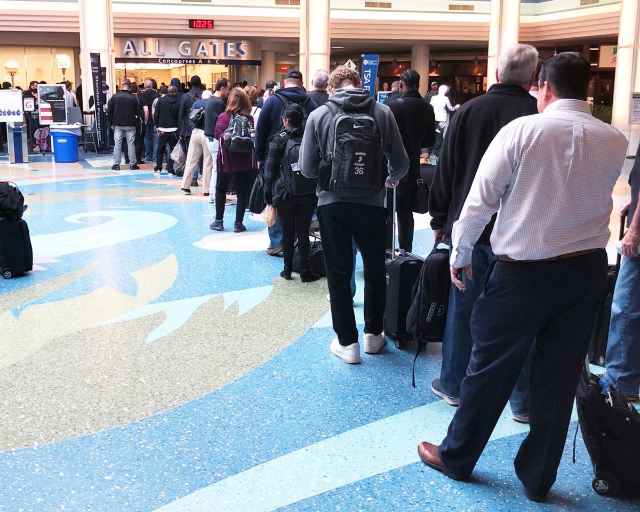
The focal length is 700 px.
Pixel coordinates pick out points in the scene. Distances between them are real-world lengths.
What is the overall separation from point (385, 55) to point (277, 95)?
91.1ft

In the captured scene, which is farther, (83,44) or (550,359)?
(83,44)

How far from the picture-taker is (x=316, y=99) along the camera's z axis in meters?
6.36

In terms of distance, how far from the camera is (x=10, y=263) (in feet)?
18.9

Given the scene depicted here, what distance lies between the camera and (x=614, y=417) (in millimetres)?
2688

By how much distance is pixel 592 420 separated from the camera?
2.71 meters

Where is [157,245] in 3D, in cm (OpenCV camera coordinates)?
(-164, -11, 709)

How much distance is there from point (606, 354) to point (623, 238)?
0.64 metres

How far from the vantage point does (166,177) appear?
12625mm

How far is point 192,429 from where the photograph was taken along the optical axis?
10.8 feet

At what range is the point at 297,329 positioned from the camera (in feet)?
15.5

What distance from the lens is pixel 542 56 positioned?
91.0 feet

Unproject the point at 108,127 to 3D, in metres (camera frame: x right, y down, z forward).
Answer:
(-5.45, -3.30, 18.03)

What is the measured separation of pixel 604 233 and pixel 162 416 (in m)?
2.19

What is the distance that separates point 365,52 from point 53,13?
46.6 feet

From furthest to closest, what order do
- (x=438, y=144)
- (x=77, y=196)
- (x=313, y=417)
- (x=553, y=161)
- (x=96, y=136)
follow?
(x=96, y=136) > (x=438, y=144) > (x=77, y=196) > (x=313, y=417) > (x=553, y=161)

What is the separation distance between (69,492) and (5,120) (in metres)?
13.2

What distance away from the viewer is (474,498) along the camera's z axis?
2.72 metres

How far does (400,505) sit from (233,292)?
306 centimetres

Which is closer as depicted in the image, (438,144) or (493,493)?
(493,493)

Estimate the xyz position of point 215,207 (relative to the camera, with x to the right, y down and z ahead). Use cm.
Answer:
(-119, -56, 796)

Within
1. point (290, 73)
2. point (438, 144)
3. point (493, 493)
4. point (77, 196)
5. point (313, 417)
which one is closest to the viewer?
point (493, 493)
